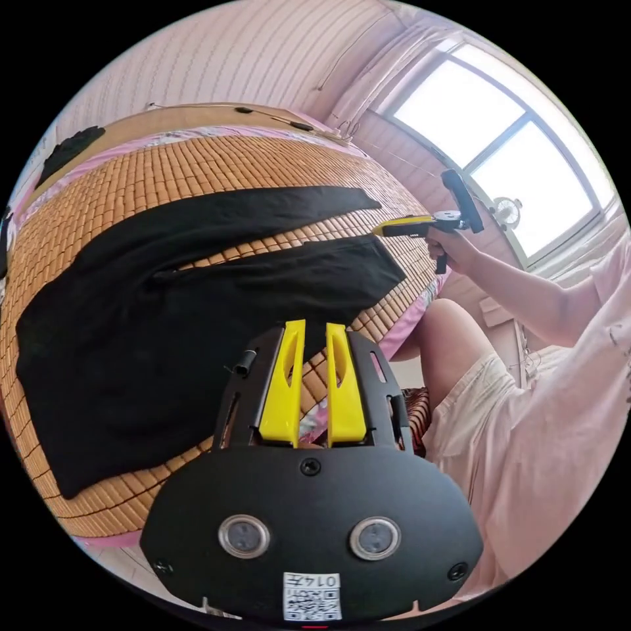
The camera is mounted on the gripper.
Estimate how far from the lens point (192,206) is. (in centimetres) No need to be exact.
About 30 cm
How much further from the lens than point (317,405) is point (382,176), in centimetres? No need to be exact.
About 71 cm
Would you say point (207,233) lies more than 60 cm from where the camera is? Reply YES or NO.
NO
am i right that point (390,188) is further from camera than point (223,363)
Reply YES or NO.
YES
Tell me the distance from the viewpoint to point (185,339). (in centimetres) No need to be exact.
About 21 cm
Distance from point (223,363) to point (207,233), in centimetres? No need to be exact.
About 23 cm
